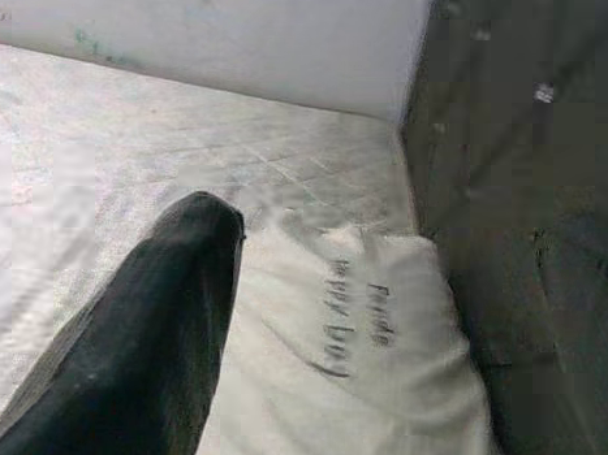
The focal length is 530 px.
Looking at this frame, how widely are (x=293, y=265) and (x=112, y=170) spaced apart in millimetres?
537

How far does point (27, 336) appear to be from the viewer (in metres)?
0.621

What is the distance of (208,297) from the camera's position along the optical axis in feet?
0.267

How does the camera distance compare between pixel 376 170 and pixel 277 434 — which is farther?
pixel 376 170

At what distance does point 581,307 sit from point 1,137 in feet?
3.572

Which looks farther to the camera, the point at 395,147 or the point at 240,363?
the point at 395,147

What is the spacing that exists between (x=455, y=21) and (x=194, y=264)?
94.7 centimetres

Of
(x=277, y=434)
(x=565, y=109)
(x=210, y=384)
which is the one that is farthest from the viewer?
(x=565, y=109)

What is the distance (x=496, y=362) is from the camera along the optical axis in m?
0.492

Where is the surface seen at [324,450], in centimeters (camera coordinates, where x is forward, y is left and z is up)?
(35.8, -1.5, -14.8)

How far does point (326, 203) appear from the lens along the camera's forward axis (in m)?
0.950

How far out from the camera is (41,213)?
811 mm

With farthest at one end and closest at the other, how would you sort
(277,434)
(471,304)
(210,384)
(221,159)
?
(221,159) → (471,304) → (277,434) → (210,384)

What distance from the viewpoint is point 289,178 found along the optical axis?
101.1 centimetres

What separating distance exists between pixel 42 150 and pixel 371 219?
59.6 cm

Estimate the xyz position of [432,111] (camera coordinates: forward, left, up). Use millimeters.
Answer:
(951, -239, 216)

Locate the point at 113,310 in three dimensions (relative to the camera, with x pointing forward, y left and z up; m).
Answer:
(0.067, 0.023, -0.010)

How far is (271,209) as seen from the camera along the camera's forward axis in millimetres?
908

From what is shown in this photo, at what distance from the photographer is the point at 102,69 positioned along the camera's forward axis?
1.342 metres

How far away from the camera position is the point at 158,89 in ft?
4.243

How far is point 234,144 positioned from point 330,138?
0.227 meters

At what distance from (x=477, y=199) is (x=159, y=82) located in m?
0.969

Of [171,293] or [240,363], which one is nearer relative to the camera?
[171,293]
